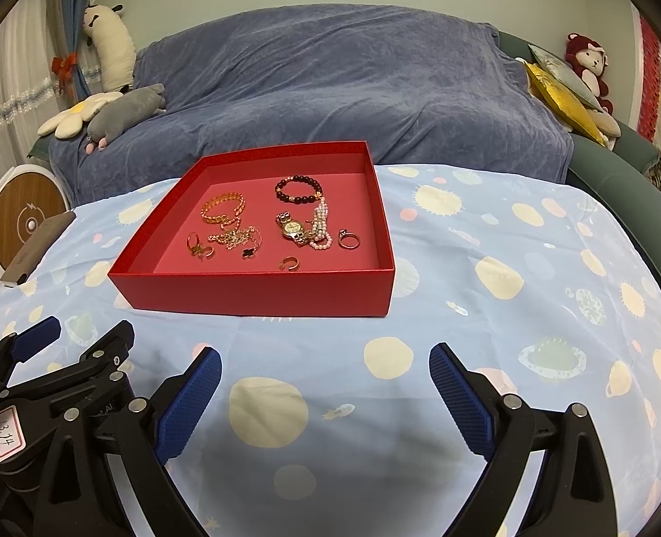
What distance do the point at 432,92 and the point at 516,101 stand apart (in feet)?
1.344

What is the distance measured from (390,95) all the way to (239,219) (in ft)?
2.609

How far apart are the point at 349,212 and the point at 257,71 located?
1.046 meters

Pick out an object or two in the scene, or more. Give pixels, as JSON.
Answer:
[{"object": "white sticker", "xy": [6, 431]}]

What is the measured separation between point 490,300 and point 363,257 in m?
0.122

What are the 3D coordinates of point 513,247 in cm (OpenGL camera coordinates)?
(20.4, 2.3, -25.1)

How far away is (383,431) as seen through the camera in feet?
0.465

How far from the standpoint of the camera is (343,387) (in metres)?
0.165

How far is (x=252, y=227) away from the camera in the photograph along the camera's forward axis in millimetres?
288

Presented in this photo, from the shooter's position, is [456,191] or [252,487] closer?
[252,487]

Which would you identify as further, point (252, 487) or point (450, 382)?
point (252, 487)

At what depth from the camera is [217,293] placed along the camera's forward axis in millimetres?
186

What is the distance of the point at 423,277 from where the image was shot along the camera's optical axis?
0.230 m

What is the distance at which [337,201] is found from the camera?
315 millimetres

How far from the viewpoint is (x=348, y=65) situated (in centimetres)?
89.9

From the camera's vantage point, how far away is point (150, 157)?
74.2 centimetres

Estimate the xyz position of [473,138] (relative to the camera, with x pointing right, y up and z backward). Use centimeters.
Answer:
(45.9, 41.4, -71.0)

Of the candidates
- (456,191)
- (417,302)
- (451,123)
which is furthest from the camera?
(451,123)
